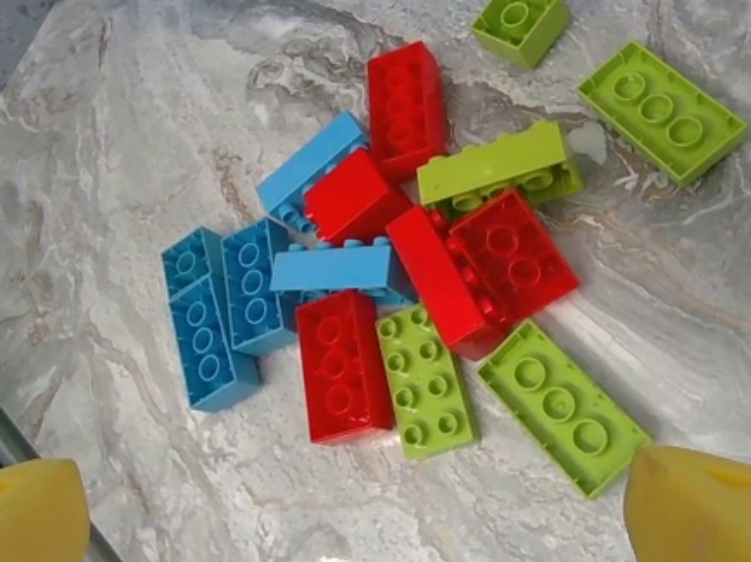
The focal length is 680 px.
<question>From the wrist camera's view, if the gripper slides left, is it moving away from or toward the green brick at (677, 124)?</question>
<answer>away from</answer>
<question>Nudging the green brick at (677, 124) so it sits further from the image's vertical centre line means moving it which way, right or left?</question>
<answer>right</answer>
